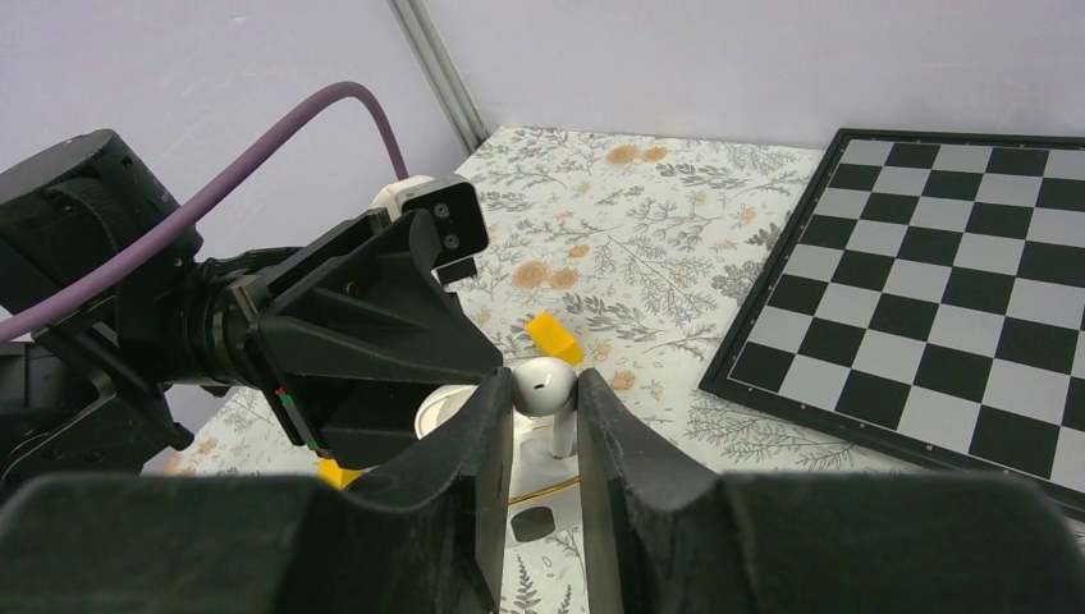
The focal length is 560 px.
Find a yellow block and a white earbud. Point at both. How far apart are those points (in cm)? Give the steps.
Yellow block: pixel (552, 338), depth ≈ 47.0 cm
White earbud: pixel (544, 376), depth ≈ 13.9 cm
Offset in the image plane ≈ 0.7 cm
Depth offset = 47.0 - 13.9 = 33.1 cm
Total distance = √(offset in the image plane² + depth offset²) = √(0.7² + 33.1²) = 33.1 cm
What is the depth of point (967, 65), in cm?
43.3
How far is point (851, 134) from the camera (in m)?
0.516
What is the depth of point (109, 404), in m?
0.224
